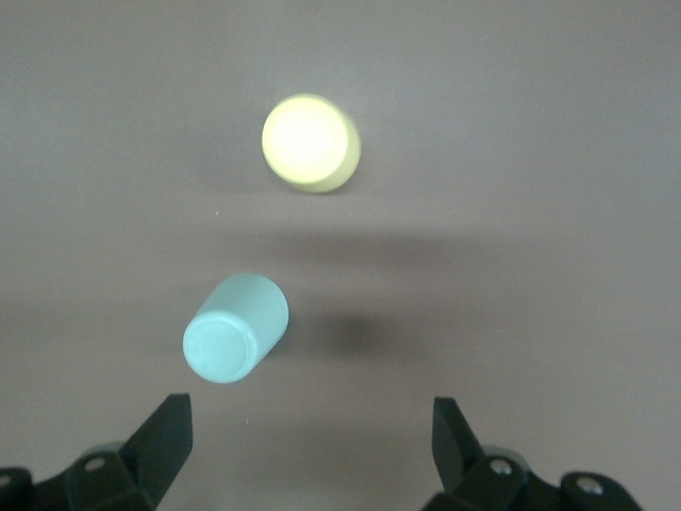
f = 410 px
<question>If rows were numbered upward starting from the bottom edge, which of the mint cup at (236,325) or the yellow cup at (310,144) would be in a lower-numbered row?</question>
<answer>the mint cup</answer>
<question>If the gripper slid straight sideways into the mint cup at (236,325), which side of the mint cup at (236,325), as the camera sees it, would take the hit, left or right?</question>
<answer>right</answer>
